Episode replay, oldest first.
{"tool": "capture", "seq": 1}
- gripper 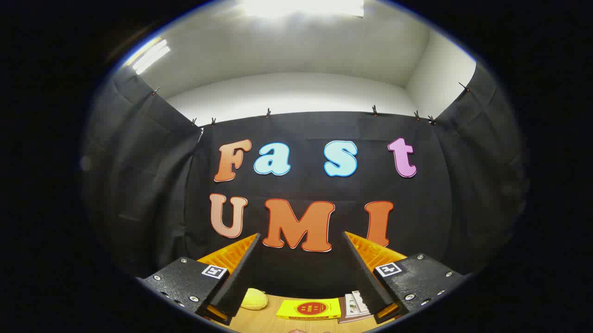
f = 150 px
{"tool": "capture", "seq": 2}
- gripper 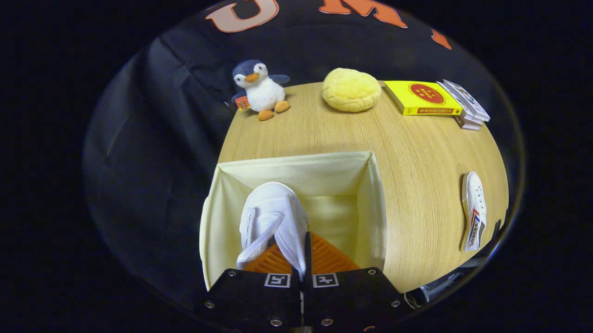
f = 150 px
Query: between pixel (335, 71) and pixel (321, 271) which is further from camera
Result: pixel (335, 71)
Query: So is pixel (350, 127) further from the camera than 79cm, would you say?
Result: no
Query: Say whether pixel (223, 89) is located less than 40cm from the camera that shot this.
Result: no
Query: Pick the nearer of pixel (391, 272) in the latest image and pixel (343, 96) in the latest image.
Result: pixel (391, 272) in the latest image
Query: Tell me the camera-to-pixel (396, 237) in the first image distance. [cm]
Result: approx. 61.6cm
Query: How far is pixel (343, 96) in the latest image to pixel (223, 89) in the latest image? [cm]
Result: approx. 62.5cm
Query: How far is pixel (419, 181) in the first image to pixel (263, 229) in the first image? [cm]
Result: approx. 95.1cm
